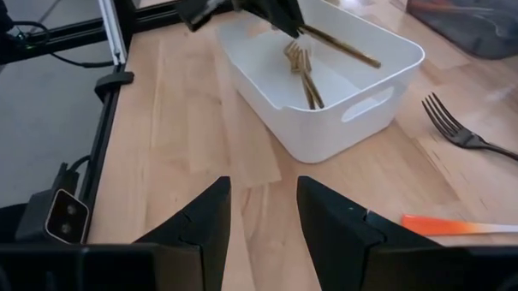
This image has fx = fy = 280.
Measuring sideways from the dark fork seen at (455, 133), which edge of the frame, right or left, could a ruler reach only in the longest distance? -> left
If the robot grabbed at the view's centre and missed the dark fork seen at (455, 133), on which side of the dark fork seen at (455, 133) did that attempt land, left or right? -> left
